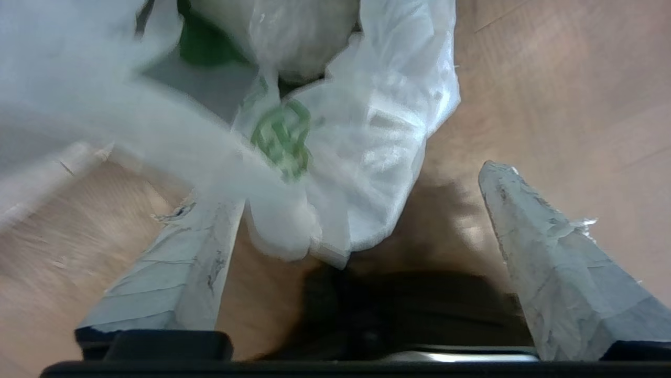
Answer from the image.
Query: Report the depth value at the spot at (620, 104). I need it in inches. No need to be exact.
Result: 20 in
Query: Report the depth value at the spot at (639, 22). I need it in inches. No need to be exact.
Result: 18 in
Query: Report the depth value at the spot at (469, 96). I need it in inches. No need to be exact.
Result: 19 in
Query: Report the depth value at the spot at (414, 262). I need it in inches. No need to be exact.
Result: 24 in
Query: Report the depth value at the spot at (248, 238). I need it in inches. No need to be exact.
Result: 23 in
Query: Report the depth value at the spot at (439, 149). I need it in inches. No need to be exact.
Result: 21 in
